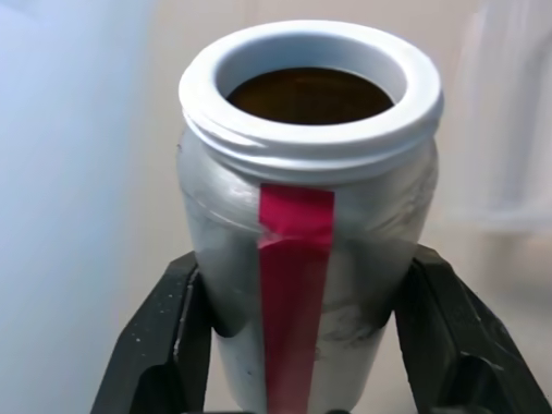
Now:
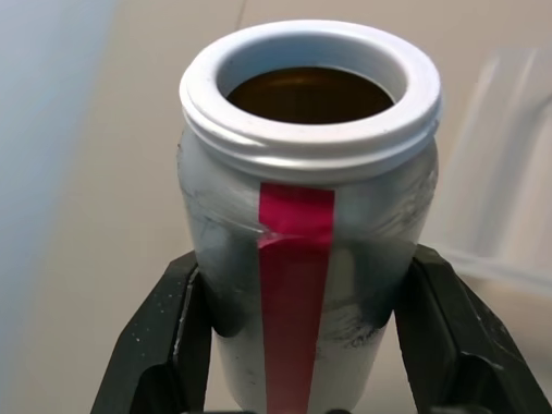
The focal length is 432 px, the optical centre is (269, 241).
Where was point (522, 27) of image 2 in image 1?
out of view
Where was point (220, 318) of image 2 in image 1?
on the gripper
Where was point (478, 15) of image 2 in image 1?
out of view
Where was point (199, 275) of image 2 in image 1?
on the gripper
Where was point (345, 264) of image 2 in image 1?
on the gripper
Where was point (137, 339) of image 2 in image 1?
on the gripper
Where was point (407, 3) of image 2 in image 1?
out of view
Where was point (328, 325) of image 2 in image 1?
on the gripper
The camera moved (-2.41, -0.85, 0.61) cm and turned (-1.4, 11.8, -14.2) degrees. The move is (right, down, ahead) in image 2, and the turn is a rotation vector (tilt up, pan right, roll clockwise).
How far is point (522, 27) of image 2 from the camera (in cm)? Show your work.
In image 1: out of view, so can't triangulate
Estimated depth ≈ 22.5 cm
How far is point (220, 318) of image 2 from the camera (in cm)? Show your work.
In image 1: it moves with the camera, so can't triangulate
Estimated depth ≈ 10.5 cm
